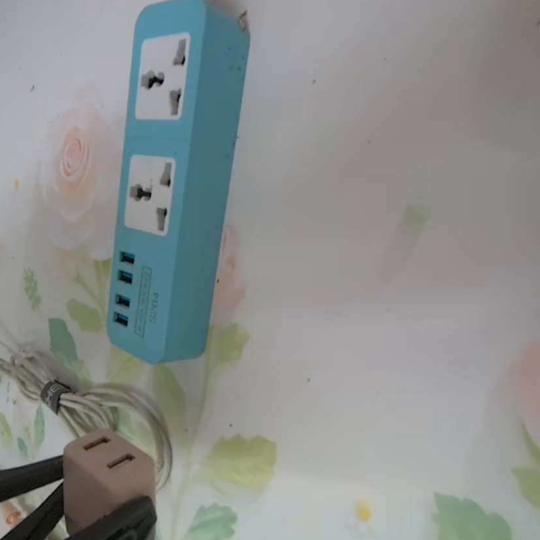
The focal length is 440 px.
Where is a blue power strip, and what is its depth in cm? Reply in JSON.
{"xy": [190, 49], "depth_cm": 19.7}
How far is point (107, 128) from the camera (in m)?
0.292
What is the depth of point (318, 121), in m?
0.193
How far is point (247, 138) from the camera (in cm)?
21.9
